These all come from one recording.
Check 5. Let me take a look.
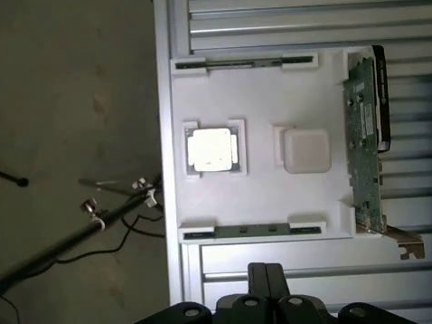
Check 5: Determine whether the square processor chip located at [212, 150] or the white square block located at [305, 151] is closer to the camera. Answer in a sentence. The white square block is nearer.
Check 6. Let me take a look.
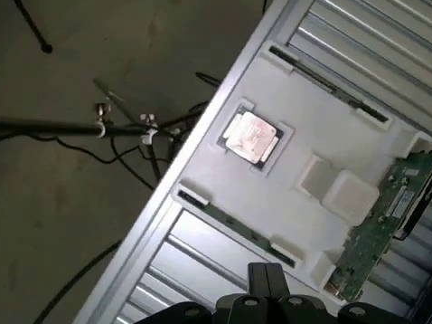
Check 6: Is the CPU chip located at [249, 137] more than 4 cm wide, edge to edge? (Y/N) Y.
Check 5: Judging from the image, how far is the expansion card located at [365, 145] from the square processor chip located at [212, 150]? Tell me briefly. roughly 14.4 cm
